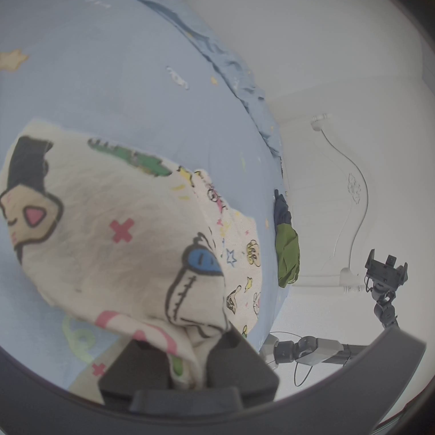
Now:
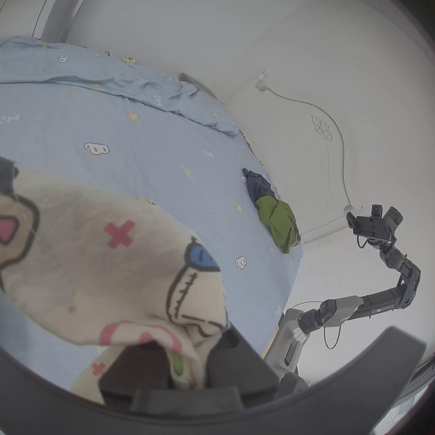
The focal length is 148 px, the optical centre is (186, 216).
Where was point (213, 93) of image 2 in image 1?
[268, 111]
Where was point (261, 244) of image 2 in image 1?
[270, 268]
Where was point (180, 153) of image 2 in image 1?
[241, 140]
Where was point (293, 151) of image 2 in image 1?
[320, 197]
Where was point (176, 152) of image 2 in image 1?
[239, 136]
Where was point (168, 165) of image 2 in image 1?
[232, 143]
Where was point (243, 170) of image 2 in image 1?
[275, 190]
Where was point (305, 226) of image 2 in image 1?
[302, 271]
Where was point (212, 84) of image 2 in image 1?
[270, 102]
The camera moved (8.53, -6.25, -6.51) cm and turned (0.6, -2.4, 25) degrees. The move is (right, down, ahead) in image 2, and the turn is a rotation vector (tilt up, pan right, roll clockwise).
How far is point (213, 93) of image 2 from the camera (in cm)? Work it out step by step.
In image 1: (268, 111)
Lens distortion: too large to triangulate
Depth ~ 138.5 cm
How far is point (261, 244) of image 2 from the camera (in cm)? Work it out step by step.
In image 1: (270, 268)
Lens distortion: too large to triangulate
Depth ~ 51.1 cm
